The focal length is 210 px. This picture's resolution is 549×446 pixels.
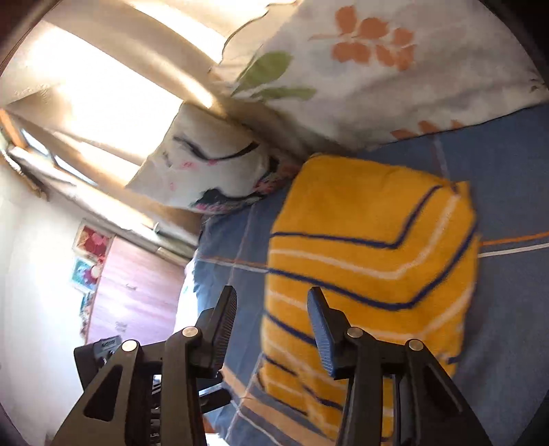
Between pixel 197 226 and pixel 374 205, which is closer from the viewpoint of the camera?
pixel 374 205

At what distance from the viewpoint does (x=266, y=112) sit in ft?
0.987

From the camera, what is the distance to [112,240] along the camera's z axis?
4.930ft

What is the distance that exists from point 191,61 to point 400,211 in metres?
0.347

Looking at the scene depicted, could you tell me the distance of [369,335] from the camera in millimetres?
70

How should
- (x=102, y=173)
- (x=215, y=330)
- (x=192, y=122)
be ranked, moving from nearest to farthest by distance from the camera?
(x=215, y=330)
(x=192, y=122)
(x=102, y=173)

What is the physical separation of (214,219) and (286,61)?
0.508 m

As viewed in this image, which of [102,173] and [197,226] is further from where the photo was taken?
[197,226]

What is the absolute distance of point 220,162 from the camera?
13.15 inches

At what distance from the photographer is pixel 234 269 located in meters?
0.428

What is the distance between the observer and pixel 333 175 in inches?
10.75

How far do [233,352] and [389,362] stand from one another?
0.294 meters

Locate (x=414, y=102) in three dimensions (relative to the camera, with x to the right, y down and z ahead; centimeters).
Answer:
(15.9, -14.4, 15.7)

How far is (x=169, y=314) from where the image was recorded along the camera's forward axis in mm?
1722

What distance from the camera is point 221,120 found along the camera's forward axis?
11.09 inches

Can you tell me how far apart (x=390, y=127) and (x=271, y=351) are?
30.4cm

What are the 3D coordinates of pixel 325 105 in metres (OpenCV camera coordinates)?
(0.066, -0.151, 0.211)

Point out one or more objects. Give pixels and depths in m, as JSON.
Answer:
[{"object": "garment", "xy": [371, 261], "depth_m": 0.172}]
